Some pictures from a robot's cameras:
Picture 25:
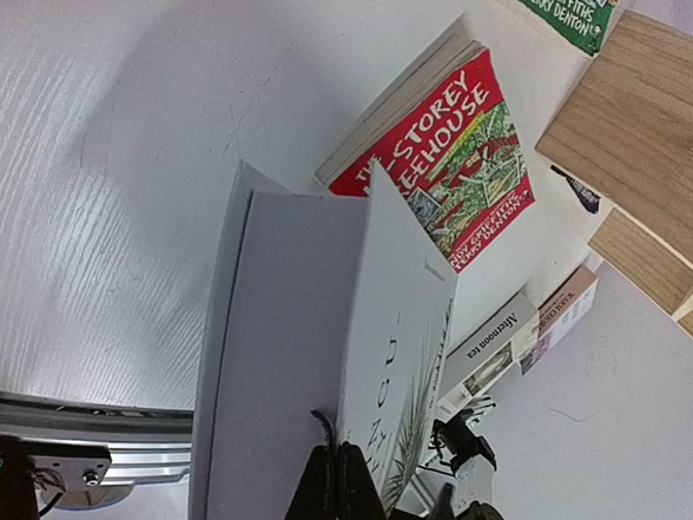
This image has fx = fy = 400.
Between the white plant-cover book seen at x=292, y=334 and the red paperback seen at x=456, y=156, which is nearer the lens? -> white plant-cover book
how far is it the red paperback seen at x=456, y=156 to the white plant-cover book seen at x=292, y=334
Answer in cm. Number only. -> 20
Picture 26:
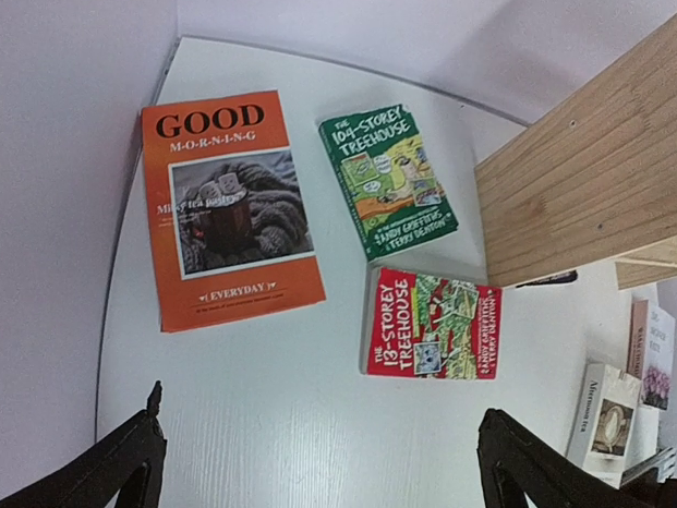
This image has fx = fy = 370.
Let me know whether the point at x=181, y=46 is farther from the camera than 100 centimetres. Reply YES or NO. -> NO
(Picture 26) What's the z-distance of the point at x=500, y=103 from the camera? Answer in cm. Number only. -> 62
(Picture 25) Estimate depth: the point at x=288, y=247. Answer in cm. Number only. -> 11
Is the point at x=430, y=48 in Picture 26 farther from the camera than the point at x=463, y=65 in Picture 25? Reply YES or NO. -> YES
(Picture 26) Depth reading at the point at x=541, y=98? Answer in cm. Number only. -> 59
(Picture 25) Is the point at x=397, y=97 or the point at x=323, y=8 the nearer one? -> point at x=323, y=8
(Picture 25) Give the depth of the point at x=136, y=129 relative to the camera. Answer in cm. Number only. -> 16
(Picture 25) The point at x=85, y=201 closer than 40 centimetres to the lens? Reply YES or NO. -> YES
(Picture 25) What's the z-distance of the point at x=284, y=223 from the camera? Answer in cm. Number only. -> 11
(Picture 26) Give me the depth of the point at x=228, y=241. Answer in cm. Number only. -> 38
